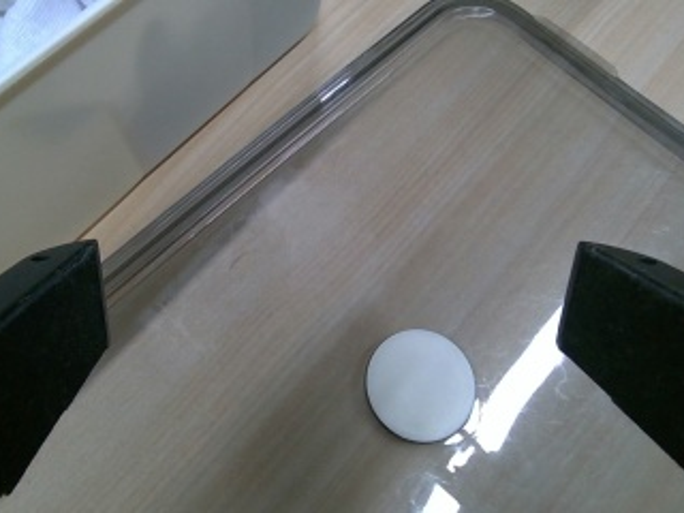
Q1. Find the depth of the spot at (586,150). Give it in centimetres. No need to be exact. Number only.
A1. 19

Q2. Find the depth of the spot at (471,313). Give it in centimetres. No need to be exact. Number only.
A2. 17

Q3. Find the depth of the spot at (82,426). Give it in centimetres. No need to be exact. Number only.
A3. 14

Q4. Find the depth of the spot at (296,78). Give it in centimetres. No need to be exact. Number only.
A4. 19

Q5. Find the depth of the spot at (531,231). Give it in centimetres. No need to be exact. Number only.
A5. 18

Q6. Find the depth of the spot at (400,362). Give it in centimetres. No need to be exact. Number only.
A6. 16

